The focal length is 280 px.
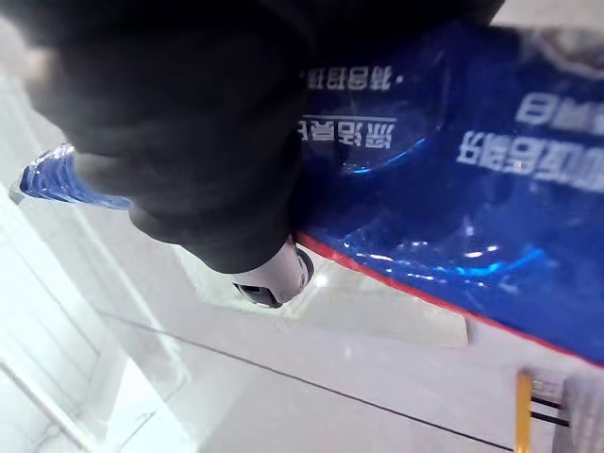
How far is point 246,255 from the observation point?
9.1 centimetres

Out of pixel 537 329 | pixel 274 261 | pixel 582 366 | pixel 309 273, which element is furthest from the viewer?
pixel 582 366

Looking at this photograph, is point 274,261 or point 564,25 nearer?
point 274,261

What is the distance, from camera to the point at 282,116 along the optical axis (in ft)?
0.208

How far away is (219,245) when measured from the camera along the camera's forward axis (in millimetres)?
86

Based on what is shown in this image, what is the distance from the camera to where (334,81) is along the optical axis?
6.9 centimetres

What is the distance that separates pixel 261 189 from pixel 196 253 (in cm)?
3.4

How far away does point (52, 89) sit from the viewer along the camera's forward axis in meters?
0.044

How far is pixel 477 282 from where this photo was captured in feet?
0.204

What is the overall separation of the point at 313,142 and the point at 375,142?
0.017 meters

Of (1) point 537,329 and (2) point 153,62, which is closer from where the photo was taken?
(2) point 153,62

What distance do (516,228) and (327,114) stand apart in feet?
0.166

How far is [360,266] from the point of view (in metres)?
0.088

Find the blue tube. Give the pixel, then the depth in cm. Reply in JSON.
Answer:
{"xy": [444, 179], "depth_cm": 6.7}

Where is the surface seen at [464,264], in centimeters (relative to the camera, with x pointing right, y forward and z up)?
(3.8, 6.3, -0.6)

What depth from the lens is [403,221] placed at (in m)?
0.074

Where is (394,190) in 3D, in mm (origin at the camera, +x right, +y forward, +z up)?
(27, 76, 13)
